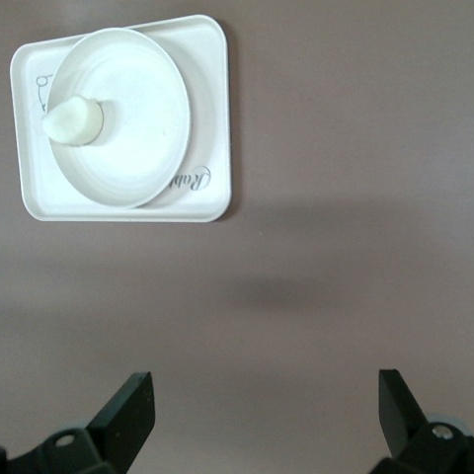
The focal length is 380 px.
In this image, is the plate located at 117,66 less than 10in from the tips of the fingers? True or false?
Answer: False
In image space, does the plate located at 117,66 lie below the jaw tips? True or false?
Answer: False
